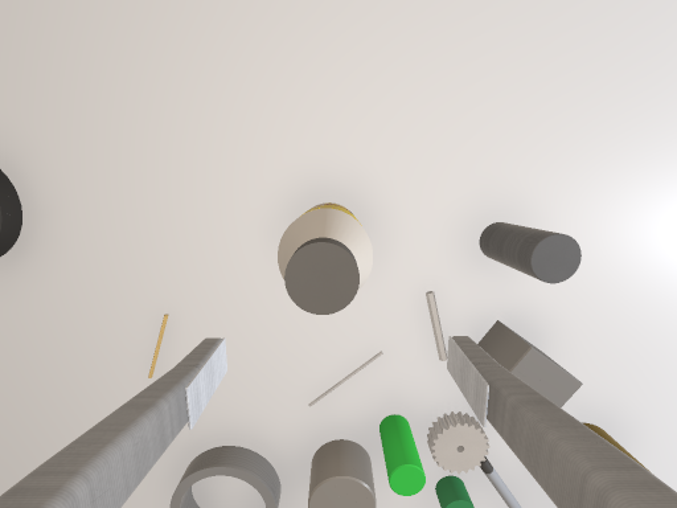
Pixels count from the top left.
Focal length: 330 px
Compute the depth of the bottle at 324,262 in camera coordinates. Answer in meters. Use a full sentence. The bottle at 324,262 appears at a camera distance of 0.132 m.
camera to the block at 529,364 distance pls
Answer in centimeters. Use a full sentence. The range from the camera to the block at 529,364 is 23.9 cm.
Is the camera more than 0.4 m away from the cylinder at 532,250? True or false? false
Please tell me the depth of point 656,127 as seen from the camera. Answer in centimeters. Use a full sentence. The depth of point 656,127 is 25.8 cm.
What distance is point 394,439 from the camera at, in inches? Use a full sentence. The distance from the camera to point 394,439 is 10.7 in.
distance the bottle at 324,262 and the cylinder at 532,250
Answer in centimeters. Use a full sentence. Measured in 3D, the distance from the bottle at 324,262 to the cylinder at 532,250 is 14.1 cm.
